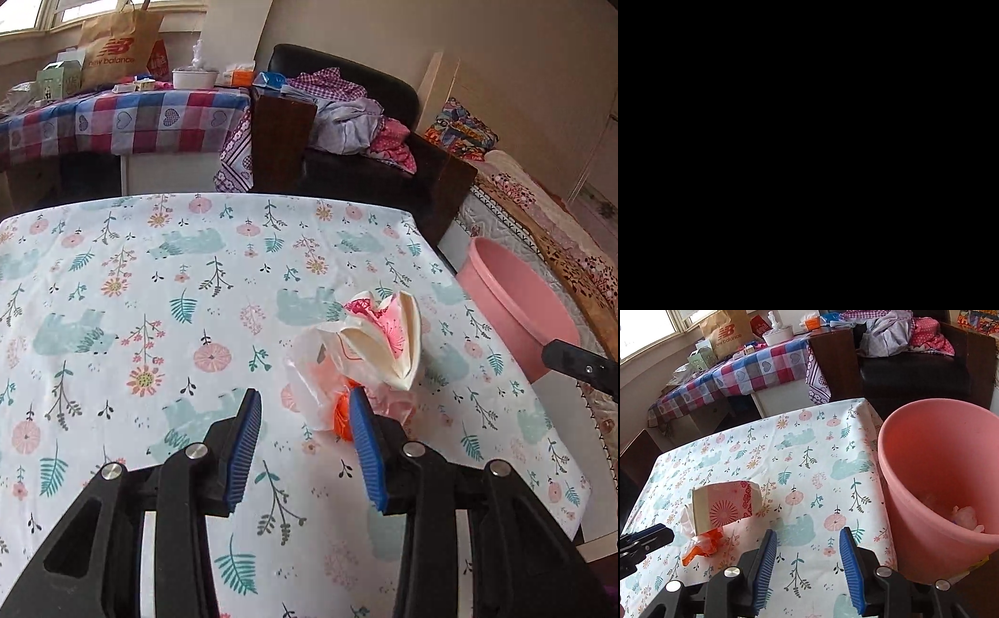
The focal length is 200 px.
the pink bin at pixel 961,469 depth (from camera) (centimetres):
27.4
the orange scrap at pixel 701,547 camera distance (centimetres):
18.5
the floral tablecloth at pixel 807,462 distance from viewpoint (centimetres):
27.8
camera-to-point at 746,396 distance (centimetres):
160.5
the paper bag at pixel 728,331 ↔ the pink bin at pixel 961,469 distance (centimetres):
144.2
